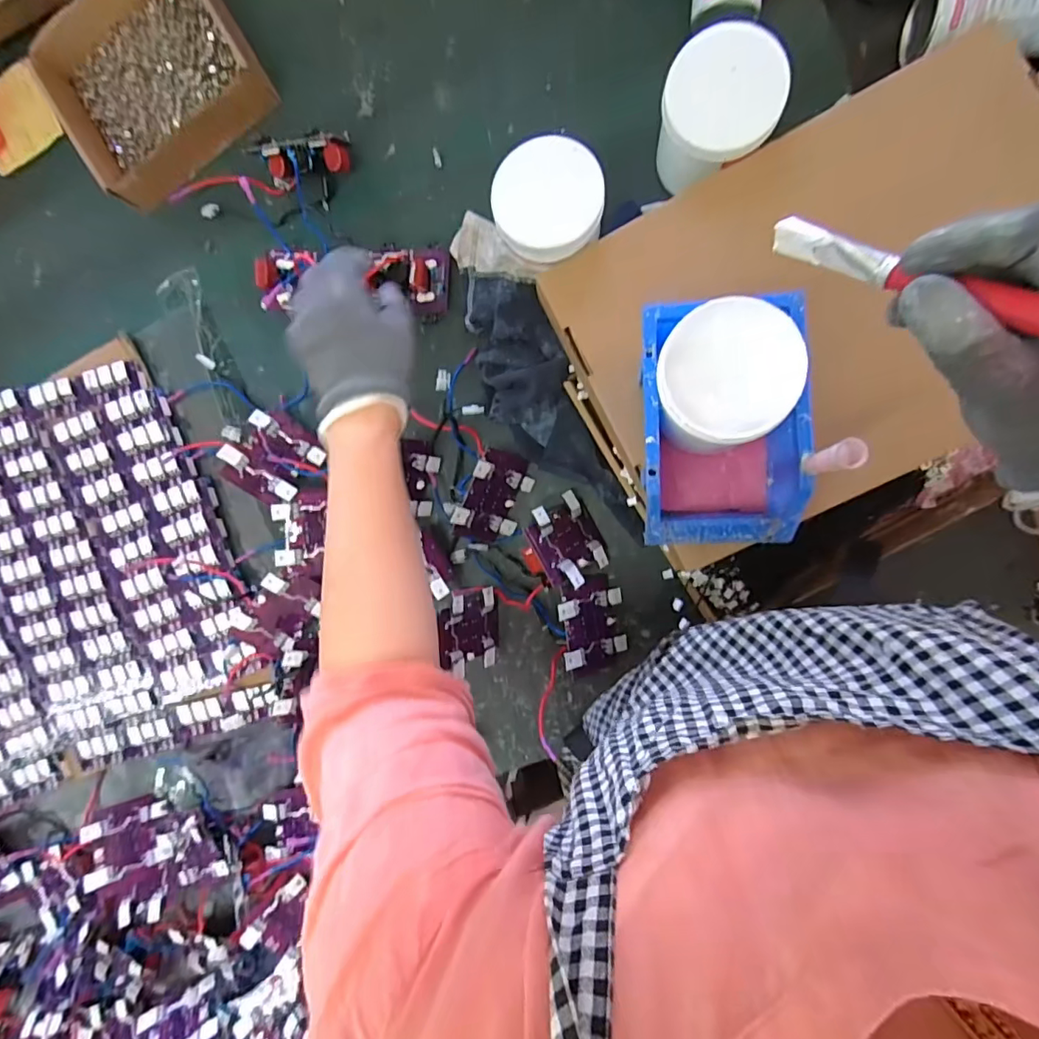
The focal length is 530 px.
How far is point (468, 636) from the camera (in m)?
0.567
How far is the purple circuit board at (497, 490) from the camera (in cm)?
56.5
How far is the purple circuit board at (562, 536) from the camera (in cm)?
54.9
